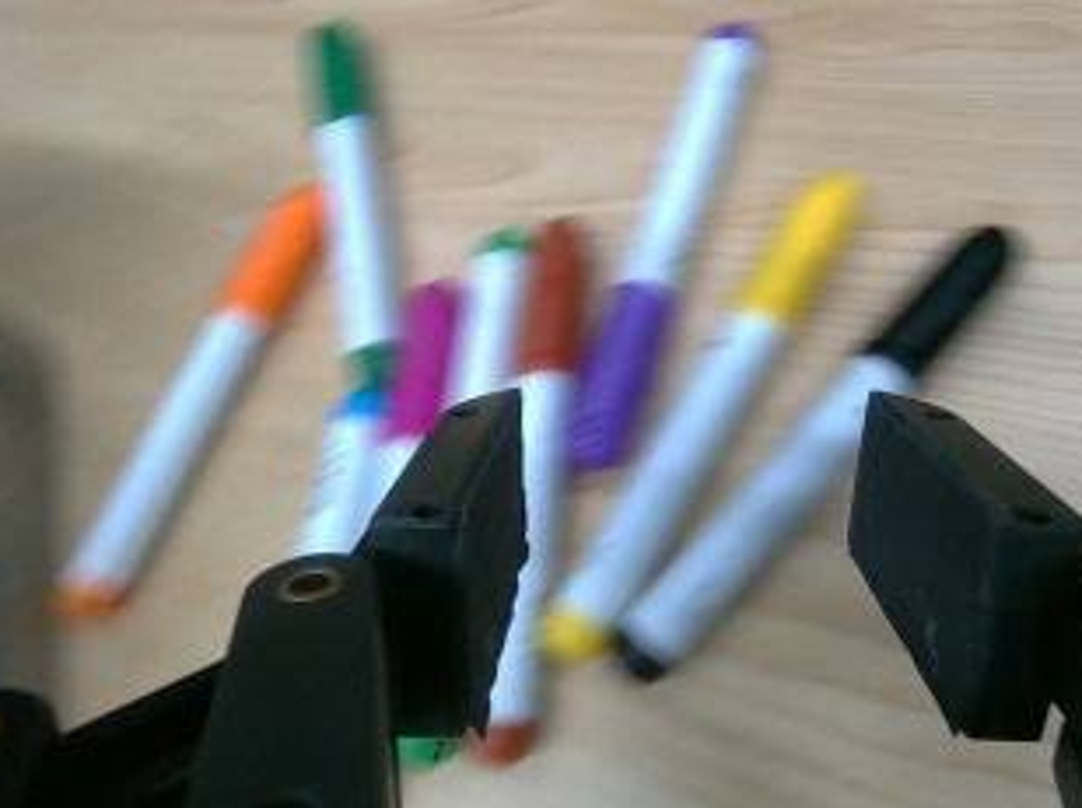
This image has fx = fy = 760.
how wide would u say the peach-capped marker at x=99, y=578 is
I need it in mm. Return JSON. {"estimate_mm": 16}
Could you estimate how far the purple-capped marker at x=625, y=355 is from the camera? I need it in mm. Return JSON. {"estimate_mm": 184}
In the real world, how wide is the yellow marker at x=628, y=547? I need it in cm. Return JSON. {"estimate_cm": 1.5}
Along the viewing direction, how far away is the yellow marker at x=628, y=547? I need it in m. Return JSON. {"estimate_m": 0.171}
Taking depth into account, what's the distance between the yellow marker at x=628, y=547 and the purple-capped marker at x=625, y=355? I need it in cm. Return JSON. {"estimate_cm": 4.6}
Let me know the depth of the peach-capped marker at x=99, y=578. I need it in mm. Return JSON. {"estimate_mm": 197}
